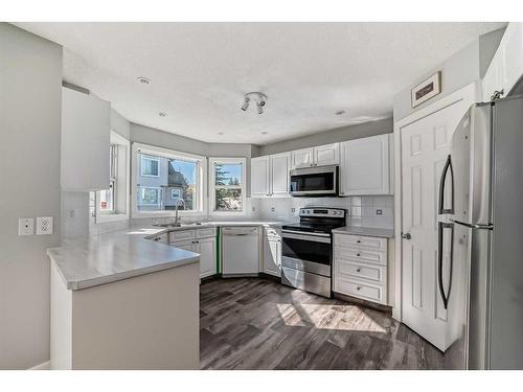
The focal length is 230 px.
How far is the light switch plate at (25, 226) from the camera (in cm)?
149.4
